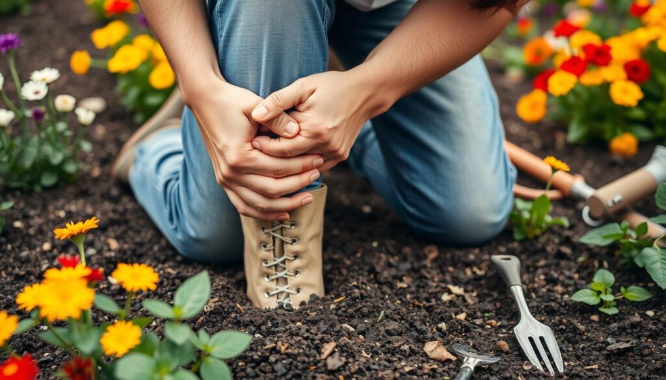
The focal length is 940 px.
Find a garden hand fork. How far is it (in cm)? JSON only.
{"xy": [527, 323], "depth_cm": 117.7}
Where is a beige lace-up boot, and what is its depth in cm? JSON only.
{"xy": [285, 256], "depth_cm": 121.3}
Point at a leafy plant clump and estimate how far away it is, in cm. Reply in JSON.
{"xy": [536, 210], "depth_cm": 135.5}
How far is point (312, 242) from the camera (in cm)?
122.3
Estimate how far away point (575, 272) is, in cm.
131.4
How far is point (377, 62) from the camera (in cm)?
115.8
